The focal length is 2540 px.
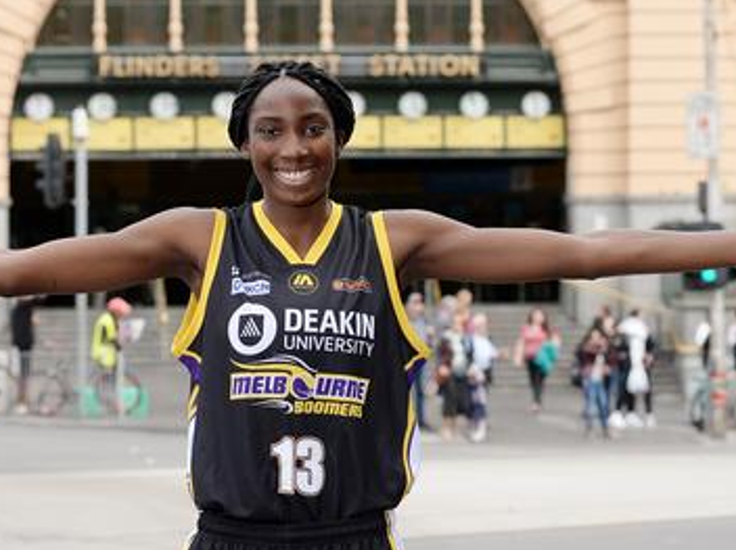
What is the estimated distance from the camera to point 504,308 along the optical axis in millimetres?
46481

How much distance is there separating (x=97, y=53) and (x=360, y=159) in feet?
25.2

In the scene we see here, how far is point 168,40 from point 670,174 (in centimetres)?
993

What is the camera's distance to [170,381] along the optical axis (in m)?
40.7

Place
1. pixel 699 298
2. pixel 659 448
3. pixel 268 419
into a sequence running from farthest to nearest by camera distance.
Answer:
1. pixel 699 298
2. pixel 659 448
3. pixel 268 419

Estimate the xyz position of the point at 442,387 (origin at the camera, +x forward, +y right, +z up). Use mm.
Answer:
(32288, 943, -1436)

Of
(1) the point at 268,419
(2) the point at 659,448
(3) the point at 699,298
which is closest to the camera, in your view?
(1) the point at 268,419

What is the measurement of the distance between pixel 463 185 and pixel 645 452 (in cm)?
2510

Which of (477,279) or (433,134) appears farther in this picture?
(433,134)

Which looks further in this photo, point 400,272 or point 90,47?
point 90,47

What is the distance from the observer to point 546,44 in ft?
160

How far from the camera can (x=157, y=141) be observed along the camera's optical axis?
48.7 meters

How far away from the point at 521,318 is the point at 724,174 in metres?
5.43

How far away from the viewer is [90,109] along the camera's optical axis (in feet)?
159

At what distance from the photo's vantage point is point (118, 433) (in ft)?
106

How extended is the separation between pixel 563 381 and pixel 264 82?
124 ft

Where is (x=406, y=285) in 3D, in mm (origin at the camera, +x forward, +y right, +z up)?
(5647, 86, -23)

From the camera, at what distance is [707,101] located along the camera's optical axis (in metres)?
37.7

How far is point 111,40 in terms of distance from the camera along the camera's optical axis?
4884cm

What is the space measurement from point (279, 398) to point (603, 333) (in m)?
27.6

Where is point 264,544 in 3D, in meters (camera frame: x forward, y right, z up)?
(5.35, -0.22, -0.57)

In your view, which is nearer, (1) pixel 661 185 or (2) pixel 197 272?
(2) pixel 197 272

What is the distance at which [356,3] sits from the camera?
4907cm
